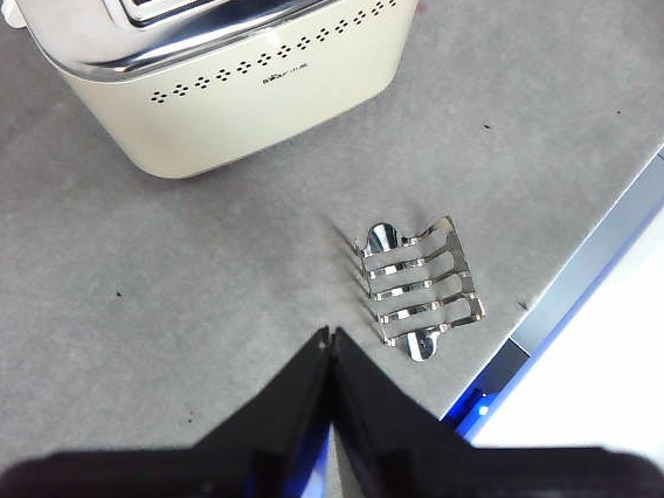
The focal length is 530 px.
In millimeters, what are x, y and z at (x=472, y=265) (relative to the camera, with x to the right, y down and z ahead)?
(119, 14, 450)

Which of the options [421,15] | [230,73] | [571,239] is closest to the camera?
[230,73]

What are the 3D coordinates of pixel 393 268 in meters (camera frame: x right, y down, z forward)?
(0.051, 0.016, 0.444)

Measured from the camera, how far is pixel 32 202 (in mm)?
443

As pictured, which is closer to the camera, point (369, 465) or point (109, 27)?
point (369, 465)

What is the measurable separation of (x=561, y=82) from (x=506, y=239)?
0.541 feet

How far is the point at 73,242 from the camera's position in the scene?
1.433 ft

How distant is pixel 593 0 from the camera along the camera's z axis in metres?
0.52

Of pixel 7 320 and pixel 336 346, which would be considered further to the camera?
pixel 7 320

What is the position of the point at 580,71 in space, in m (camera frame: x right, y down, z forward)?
(0.233, -0.167, 0.498)

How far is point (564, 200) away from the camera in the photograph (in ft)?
1.54

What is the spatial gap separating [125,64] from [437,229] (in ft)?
0.90

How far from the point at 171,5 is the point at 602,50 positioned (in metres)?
0.41

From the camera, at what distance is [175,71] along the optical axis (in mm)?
297

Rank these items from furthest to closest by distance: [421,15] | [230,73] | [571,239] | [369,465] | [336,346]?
[421,15], [571,239], [230,73], [336,346], [369,465]

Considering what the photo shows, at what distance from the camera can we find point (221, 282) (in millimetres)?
436

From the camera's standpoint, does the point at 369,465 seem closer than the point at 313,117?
Yes

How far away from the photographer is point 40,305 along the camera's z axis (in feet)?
1.39

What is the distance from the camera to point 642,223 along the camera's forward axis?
0.47m

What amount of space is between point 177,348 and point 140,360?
1.13 inches

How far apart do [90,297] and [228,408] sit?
0.467 feet

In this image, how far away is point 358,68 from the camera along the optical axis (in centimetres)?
39.7
